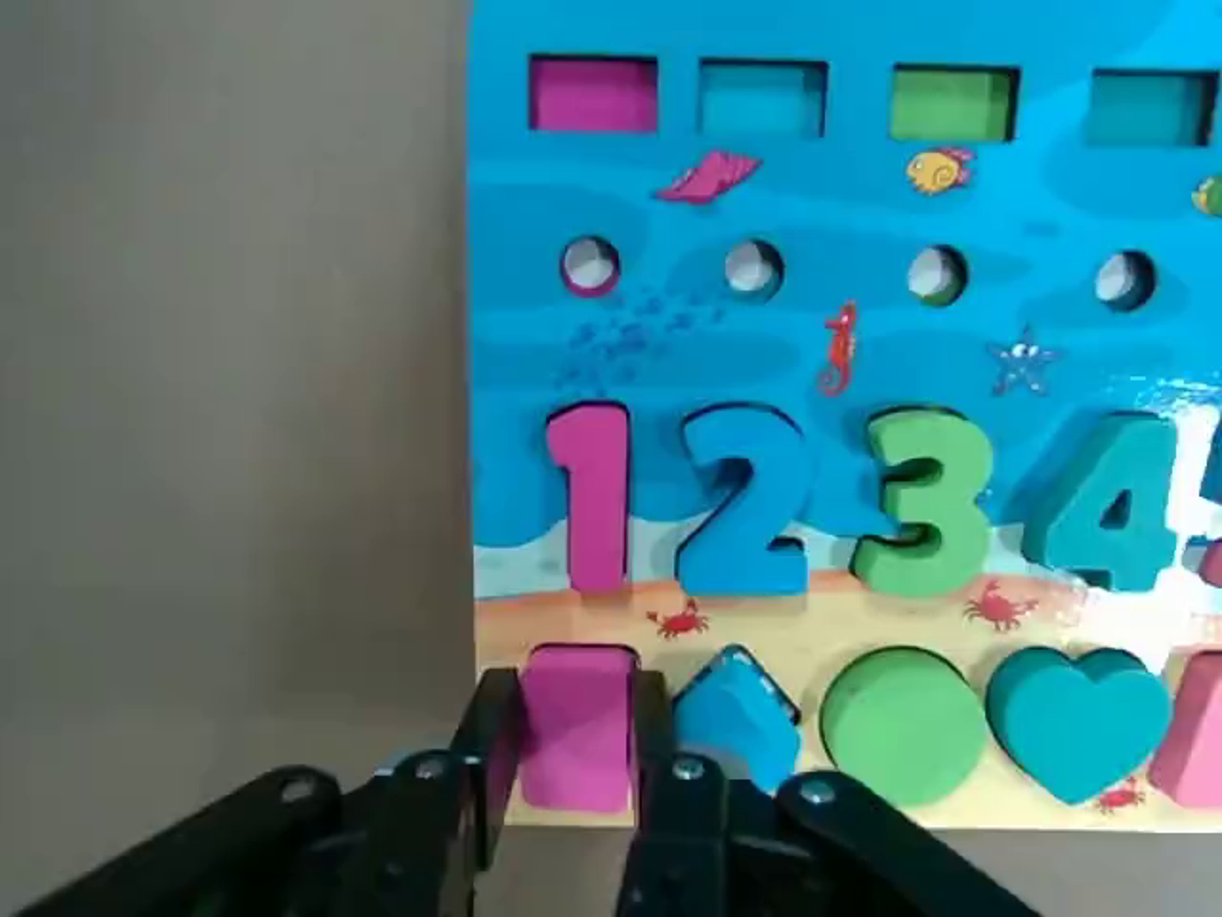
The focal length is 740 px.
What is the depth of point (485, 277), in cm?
14.5
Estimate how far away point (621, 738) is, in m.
0.153
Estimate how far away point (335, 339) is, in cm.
15.1
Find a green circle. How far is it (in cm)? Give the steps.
Pixel: (898, 715)
Edge pixels: (834, 678), (975, 766)
Apparent size = sqrt((975 - 834)^2 + (766 - 678)^2) = 166 px
Actual size ≈ 3.6 cm
Depth = focal length * actual size / apparent size = 740 * 3.6 / 166 = 16.0 cm
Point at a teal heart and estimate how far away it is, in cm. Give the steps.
Pixel: (1074, 711)
Edge pixels: (1018, 652), (1134, 768)
Apparent size = sqrt((1134 - 1018)^2 + (768 - 652)^2) = 164 px
Actual size ≈ 3.6 cm
Depth = focal length * actual size / apparent size = 740 * 3.6 / 164 = 16.2 cm
